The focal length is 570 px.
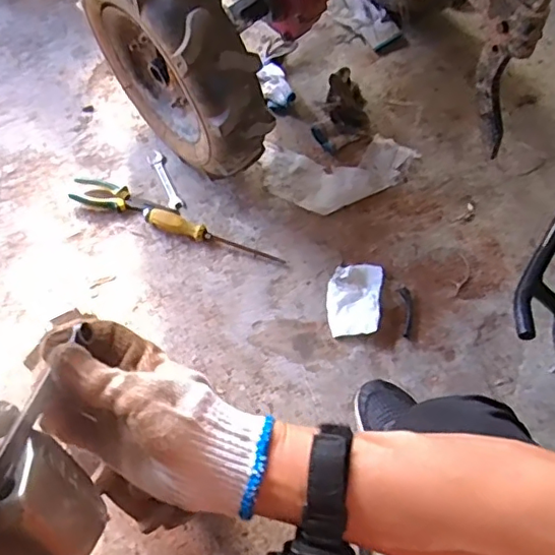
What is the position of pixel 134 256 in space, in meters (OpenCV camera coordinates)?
(-0.278, -0.041, 1.109)

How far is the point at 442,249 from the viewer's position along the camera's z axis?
1.154 metres

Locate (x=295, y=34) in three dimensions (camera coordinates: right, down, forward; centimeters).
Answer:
(3.5, -47.4, 110.8)

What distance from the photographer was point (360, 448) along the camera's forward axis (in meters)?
0.366

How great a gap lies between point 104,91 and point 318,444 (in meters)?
1.147

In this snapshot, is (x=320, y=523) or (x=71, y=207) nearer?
(x=320, y=523)

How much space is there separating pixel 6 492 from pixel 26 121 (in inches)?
43.46

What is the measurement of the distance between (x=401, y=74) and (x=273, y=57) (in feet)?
0.969

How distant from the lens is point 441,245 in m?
1.158

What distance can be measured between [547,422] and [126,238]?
0.845 m

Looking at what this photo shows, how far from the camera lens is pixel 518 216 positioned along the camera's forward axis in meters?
1.215

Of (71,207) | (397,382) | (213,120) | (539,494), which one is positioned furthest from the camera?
(71,207)

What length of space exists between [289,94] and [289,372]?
1.996 feet

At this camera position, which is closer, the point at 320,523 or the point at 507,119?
the point at 320,523

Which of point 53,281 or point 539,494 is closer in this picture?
point 539,494

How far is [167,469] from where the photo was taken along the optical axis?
14.62 inches

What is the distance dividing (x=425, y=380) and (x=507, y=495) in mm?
710

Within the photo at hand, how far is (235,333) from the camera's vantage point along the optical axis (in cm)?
105.4

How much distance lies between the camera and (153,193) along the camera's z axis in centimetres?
117.8

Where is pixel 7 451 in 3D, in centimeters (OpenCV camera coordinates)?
(-15.7, 10.2, 33.2)

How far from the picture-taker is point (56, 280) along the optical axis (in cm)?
109.0

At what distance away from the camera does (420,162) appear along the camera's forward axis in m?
1.233

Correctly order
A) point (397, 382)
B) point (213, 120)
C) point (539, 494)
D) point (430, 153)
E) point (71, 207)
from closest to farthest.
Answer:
point (539, 494)
point (213, 120)
point (397, 382)
point (71, 207)
point (430, 153)
